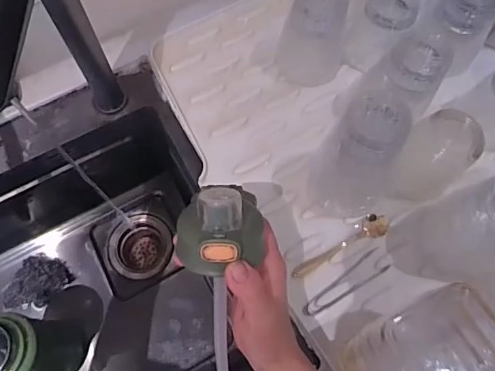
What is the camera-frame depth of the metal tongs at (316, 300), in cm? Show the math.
Opposite edges: (302, 311), (386, 254)
Actual size across the view ≈ 11.0 cm
Size in the image = √((386 − 302)² + (311 − 254)²) = 102 px
Focal length ≈ 440 px
Depth = focal length × actual size ÷ size in the image = 440 × 11.0 ÷ 102 = 47.5 cm
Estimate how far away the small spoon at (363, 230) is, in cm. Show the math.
Opposite edges: (292, 271), (388, 221)
Actual size across the view ≈ 12.4 cm
Size in the image = √((388 − 292)² + (271 − 221)²) = 108 px
Depth = focal length × actual size ÷ size in the image = 440 × 12.4 ÷ 108 = 50.5 cm
